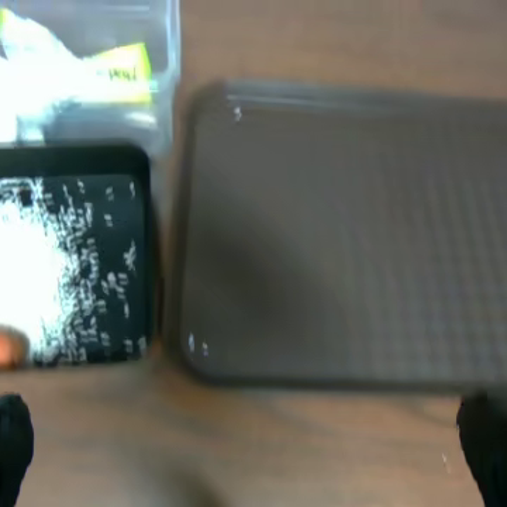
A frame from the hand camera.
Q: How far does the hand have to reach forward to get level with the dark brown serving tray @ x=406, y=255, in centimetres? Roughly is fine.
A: 29 cm
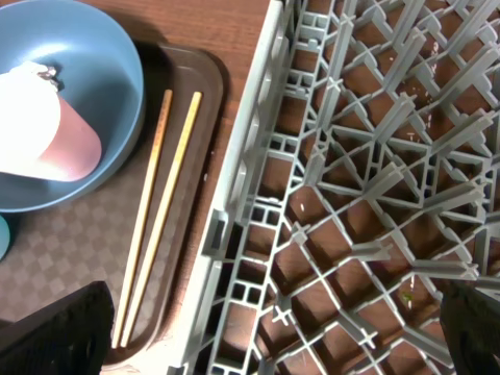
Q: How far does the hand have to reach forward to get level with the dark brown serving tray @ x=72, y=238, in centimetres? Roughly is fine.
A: 19 cm
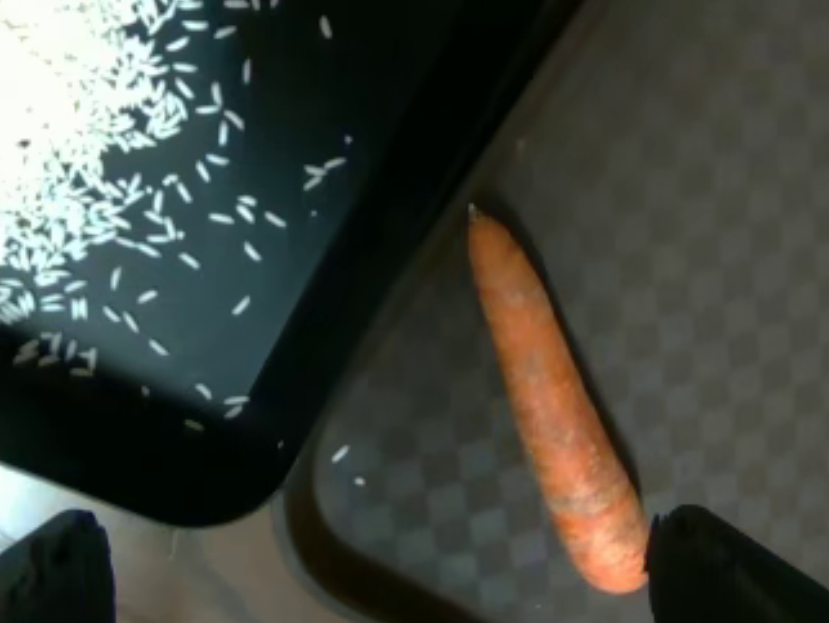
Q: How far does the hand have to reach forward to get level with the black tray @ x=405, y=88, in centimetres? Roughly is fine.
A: 17 cm
